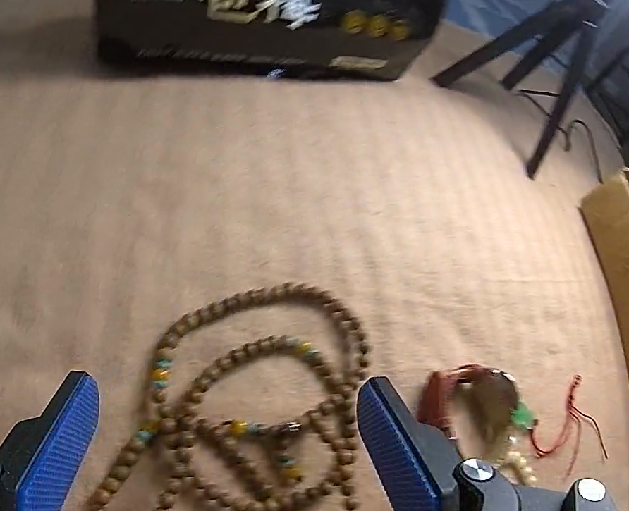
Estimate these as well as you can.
> please estimate depth for the spot at pixel [1, 282]
Report lengths in cm.
15.3 cm
> Who is nearer to the camera, the spot at pixel [441, 185] or the spot at pixel [340, 228]?
the spot at pixel [340, 228]
> From the camera, how far is the spot at pixel [307, 268], in cm?
22.0 cm
> Assess if the spot at pixel [447, 242] is at a larger distance from the camera than the spot at pixel [237, 390]. (Y/N)
Y
> Estimate the distance between the camera and the spot at pixel [106, 448]. Report lengths in cm.
14.5 cm
> Next, the distance between the spot at pixel [447, 242] and the spot at pixel [340, 228]. Report lengths in cm.
7.8 cm
